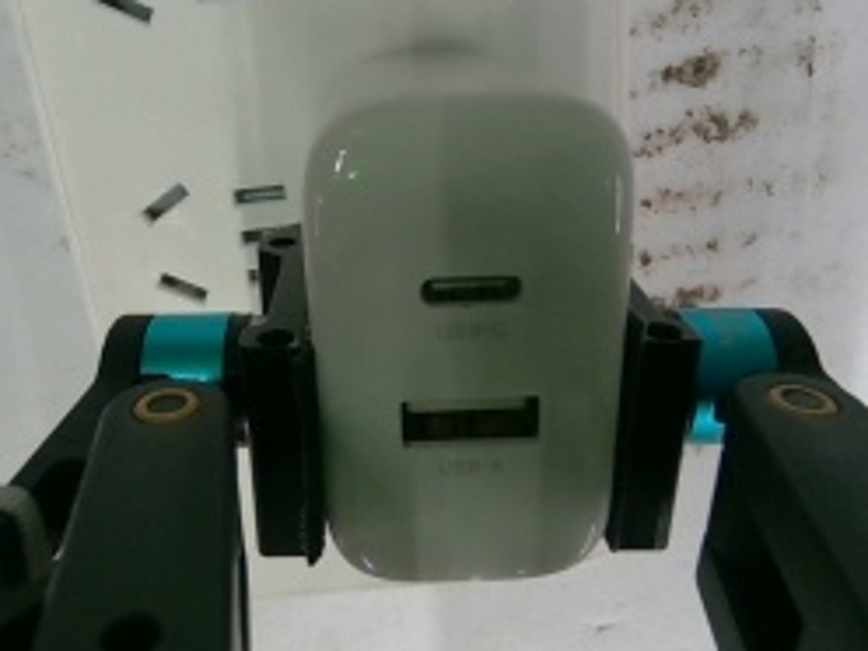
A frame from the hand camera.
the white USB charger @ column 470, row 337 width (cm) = 3.2
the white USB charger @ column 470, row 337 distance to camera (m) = 0.077
